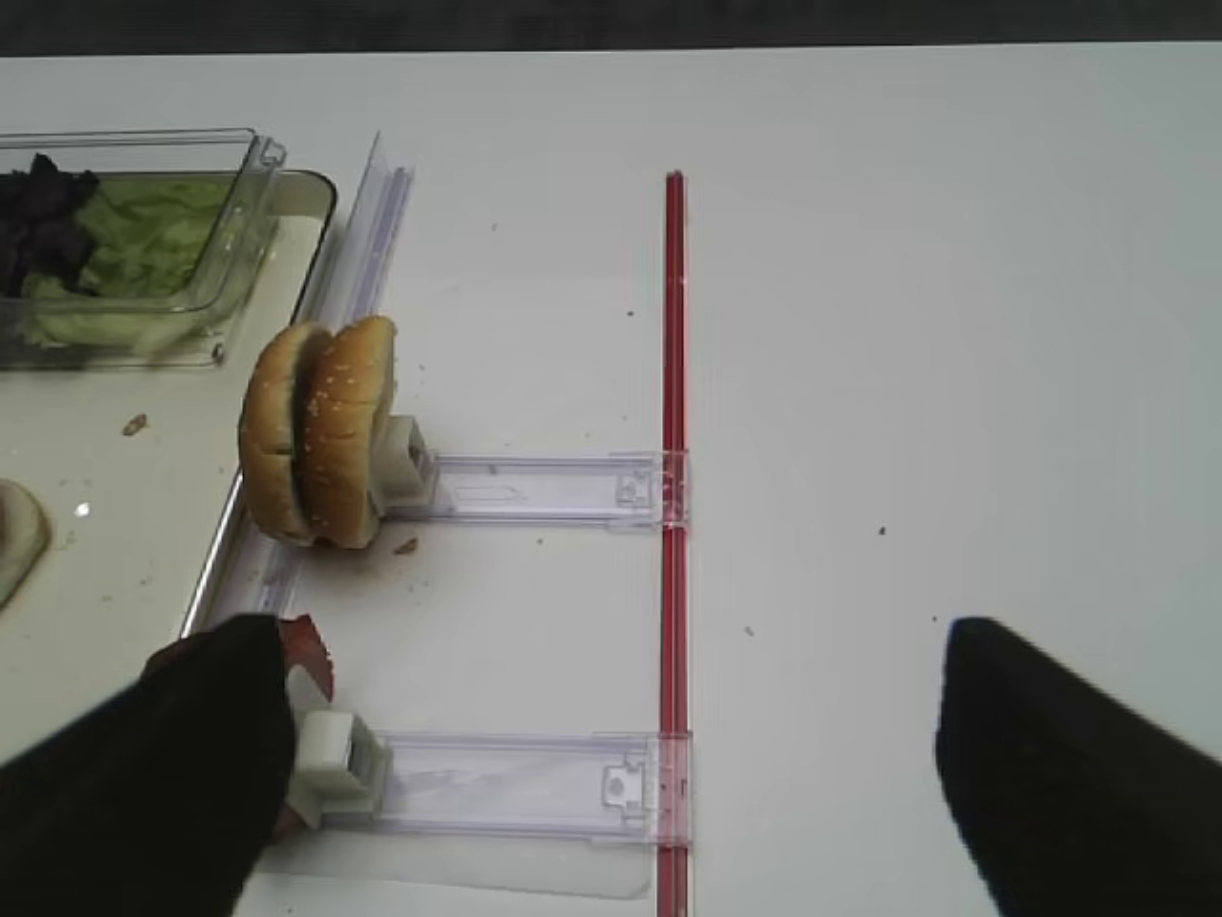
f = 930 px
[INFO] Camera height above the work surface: 34.3 cm.
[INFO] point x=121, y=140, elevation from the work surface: 3.9 cm.
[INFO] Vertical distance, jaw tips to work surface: 22.9 cm.
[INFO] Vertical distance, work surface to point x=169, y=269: 2.2 cm.
